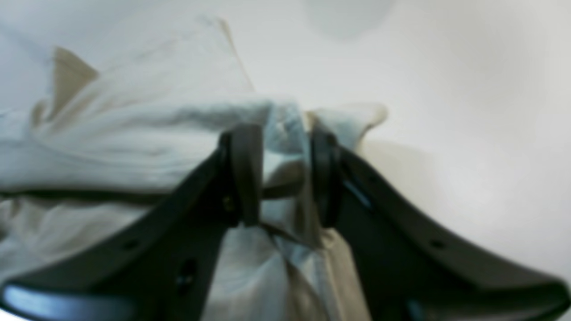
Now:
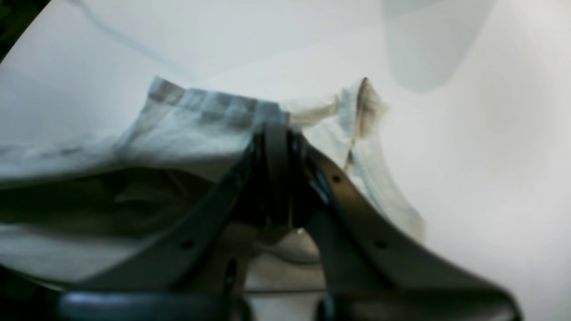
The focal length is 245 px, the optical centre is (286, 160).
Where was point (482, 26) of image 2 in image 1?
out of view
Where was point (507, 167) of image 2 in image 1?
[463, 151]
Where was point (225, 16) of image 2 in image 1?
out of view
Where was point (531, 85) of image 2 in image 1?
[494, 22]
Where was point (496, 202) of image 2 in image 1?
[447, 210]
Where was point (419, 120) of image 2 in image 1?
[336, 89]
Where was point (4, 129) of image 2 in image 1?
out of view
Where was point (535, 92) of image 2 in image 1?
[499, 31]
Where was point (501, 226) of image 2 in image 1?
hidden
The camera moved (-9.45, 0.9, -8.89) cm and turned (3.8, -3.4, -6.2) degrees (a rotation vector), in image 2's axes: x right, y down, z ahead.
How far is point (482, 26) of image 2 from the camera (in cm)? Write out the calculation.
Match in image 1: out of view, so can't triangulate
Estimated depth ~ 31.9 cm
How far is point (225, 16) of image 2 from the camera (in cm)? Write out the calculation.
Match in image 1: out of view, so can't triangulate
Estimated depth ~ 42.3 cm
